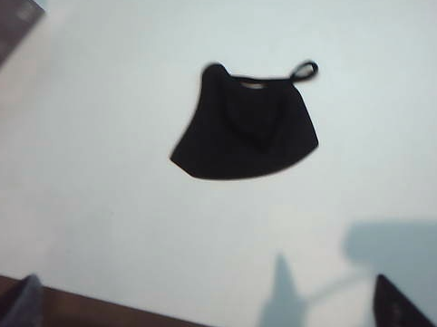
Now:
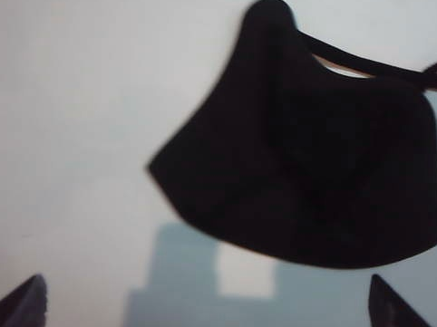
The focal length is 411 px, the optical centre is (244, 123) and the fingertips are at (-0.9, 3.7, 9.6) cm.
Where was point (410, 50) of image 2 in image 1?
[280, 69]
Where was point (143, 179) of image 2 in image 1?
[170, 165]
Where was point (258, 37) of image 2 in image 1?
[211, 82]
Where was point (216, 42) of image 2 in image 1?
[191, 90]
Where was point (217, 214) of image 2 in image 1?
[210, 168]
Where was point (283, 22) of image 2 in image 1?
[221, 72]
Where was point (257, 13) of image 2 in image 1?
[208, 72]
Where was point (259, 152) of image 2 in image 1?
[224, 133]
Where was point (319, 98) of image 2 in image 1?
[246, 100]
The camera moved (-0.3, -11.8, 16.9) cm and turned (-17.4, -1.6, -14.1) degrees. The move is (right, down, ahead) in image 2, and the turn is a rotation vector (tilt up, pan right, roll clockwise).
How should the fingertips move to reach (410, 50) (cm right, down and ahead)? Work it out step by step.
Match in image 1: (280, 69)
Lens distortion: small
Without the rotation = (280, 69) rotated by (17.4, 1.6, 14.1) degrees = (325, -53)
Parallax in y = -53 − 50 = -103 px
Pixels from centre = -53 − 123 = -176 px
Depth = (focal length × move down − pixels from centre × move ahead) / parallax = (411 × (-11.8) − (-176) × 16.9) / (-103) = (-4849.8 − (-2974.4)) / (-103) = -1875.4 / (-103) = 18.2 cm
Right of the camera = (x − centre x) × depth / focal length = (410 − 244) × 18.2 / 411 = 7.4 cm
Down from the camera = (y − centre y) × depth / focal length = (50 − 123) × 18.2 / 411 = -3.2 cm
From the fingertips = (right, down, depth) − fingertips = (7.4, -3.2, 18.2) − (-0.9, 3.7, 9.6) = (8.3, -6.9, 8.6) cm
Is that point where the fingertips would close? no
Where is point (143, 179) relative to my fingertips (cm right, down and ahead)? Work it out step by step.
Match in image 1: (170, 165)
Lens distortion: small
Without the rotation = (170, 165) rotated by (17.4, 1.6, 14.1) degrees = (188, 22)
Parallax in y = 22 − 179 = -157 px
Pixels from centre = 22 − 123 = -101 px
Depth = (focal length × move down − pixels from centre × move ahead) / parallax = (411 × (-11.8) − (-101) × 16.9) / (-157) = (-4849.8 − (-1706.9)) / (-157) = -3142.9 / (-157) = 20.0 cm
Right of the camera = (x − centre x) × depth / focal length = (143 − 244) × 20.0 / 411 = -4.9 cm
Down from the camera = (y − centre y) × depth / focal length = (179 − 123) × 20.0 / 411 = 2.7 cm
From the fingertips = (right, down, depth) − fingertips = (-4.9, 2.7, 20.0) − (-0.9, 3.7, 9.6) = (-4.0, -1.0, 10.4) cm
Is that point where the fingertips would close? no
